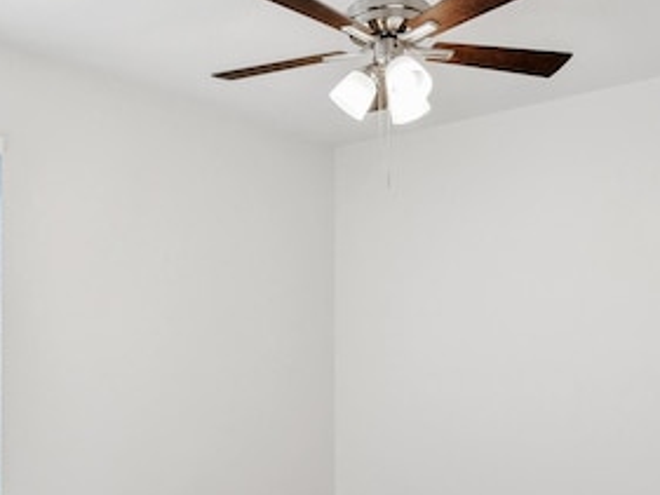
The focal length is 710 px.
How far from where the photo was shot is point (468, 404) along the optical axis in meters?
3.78

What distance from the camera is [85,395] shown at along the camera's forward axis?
2.99 metres

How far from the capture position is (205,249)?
11.8ft

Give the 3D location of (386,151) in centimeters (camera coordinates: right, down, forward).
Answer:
(32, -54, 425)

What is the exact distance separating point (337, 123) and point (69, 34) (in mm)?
1557

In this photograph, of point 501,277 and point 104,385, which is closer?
point 104,385

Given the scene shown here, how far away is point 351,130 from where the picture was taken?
13.4 ft

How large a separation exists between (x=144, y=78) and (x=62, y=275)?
0.97 metres

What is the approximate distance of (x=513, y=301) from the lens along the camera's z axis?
145 inches

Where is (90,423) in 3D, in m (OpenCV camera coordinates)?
(-1.04, 0.77, 3.00)

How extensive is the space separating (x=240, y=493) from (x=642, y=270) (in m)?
2.28

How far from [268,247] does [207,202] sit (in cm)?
49

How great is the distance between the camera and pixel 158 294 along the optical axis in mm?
3353

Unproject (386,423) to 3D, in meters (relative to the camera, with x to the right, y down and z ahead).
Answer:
(0.33, 1.05, 4.11)

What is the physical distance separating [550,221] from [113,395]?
7.40 feet

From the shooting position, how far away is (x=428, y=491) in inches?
153

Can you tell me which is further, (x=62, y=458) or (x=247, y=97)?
(x=247, y=97)

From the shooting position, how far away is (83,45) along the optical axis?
2.89m

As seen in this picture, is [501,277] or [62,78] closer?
[62,78]

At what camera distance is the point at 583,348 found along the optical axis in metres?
3.42

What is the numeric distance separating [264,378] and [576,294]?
5.52 ft
